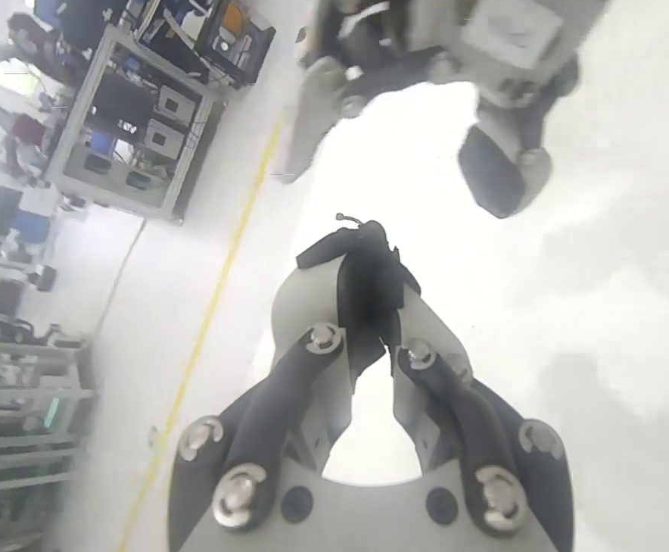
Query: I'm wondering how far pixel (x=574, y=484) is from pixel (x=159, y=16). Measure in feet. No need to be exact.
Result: About 12 feet, straight-line.
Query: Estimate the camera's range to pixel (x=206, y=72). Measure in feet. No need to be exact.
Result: Approximately 10 feet.
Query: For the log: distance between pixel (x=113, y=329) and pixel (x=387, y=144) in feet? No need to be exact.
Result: Roughly 13 feet in a straight line.
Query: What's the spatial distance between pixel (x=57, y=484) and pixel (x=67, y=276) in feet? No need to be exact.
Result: Looks like 11 feet.
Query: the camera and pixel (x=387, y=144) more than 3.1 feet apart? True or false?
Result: false
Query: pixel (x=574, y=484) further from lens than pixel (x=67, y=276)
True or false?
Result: false
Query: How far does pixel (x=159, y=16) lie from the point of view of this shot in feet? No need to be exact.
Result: Depth: 9 feet.
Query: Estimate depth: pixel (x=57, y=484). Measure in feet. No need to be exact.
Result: It's roughly 11 feet from the lens.
